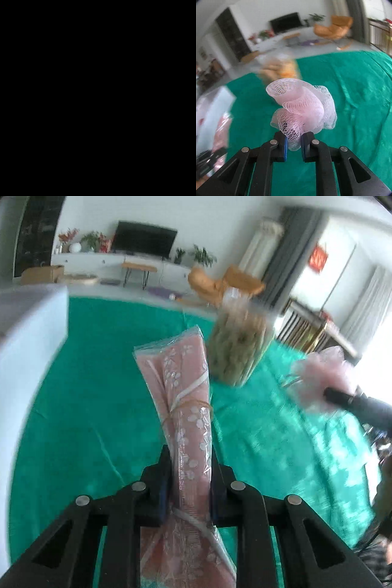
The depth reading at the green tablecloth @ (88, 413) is 0.202 m.
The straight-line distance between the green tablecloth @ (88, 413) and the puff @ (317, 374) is 0.311 m.
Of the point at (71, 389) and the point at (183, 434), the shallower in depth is the point at (183, 434).
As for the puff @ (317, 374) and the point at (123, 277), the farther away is the point at (123, 277).
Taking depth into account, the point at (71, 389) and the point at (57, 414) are 0.046 m apart.
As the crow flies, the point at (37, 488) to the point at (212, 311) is 2.389 m.
